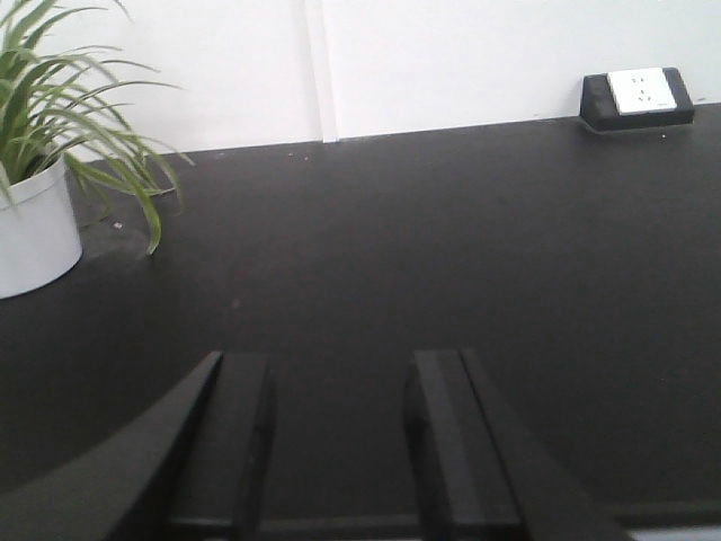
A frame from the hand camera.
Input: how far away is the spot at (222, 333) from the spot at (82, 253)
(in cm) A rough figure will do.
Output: 27
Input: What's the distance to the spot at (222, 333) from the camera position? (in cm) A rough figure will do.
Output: 50
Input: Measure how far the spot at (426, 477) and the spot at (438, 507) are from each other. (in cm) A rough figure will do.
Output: 1
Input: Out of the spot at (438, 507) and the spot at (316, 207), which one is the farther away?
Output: spot at (316, 207)
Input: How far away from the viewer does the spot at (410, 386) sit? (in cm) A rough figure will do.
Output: 11
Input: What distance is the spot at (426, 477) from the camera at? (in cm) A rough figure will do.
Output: 9
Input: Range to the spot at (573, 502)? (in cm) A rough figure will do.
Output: 8
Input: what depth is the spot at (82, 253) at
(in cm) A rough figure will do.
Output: 67
